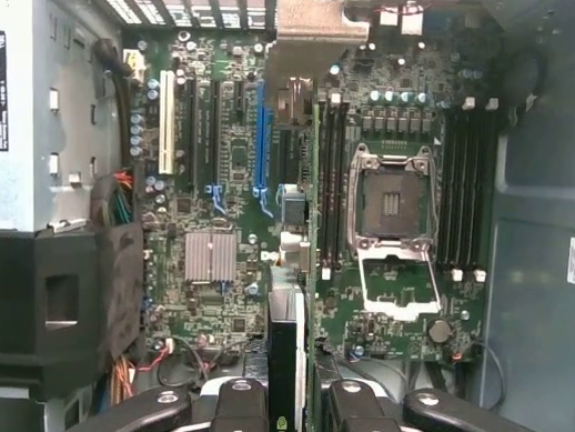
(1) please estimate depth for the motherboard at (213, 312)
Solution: Approximately 15.4in.
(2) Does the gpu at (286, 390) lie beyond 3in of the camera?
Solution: Yes.
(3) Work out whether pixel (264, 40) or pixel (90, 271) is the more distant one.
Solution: Pixel (264, 40).
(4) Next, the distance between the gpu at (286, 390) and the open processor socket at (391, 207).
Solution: Approximately 11.3in.
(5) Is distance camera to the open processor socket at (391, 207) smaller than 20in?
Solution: Yes.
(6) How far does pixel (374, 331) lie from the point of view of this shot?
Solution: Approximately 15.7in.
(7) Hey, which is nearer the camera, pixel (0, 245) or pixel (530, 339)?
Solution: Pixel (0, 245).
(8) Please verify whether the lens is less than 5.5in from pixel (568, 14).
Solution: No.
